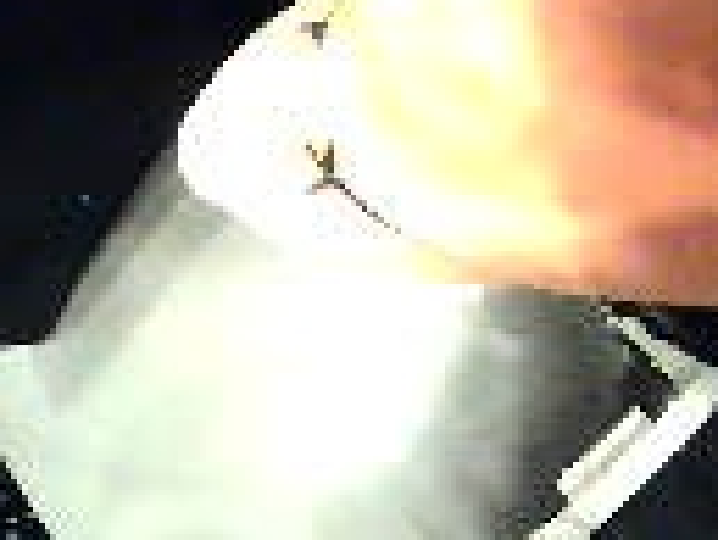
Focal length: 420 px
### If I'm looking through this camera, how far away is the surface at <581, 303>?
Roughly 9.6 cm

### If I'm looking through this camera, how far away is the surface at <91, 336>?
Roughly 17.8 cm

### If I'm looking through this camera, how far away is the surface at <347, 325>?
Roughly 12.2 cm

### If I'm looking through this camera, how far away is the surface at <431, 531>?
Roughly 11.0 cm

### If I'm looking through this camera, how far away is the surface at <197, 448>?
Roughly 14.8 cm

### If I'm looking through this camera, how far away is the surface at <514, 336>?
Roughly 10.2 cm

